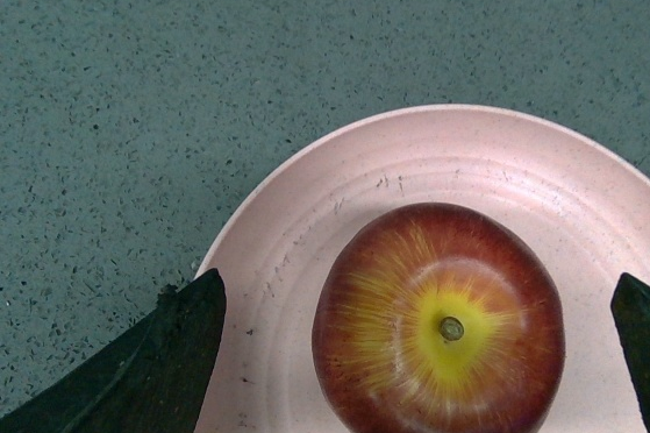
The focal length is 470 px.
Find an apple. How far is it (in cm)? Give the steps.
Pixel: (440, 345)
Opposite edges: (324, 287), (556, 391)
Span in pixels = √((556 - 324)² + (391 - 287)²) = 254 px
True span ≈ 7.0 cm
Distance from the camera = focal length × true span / span in pixels = 470 × 7.0 / 254 = 13.0 cm
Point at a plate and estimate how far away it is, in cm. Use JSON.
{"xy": [598, 222], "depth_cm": 20.9}
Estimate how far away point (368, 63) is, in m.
0.242
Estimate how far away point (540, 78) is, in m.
0.250
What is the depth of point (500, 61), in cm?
25.1
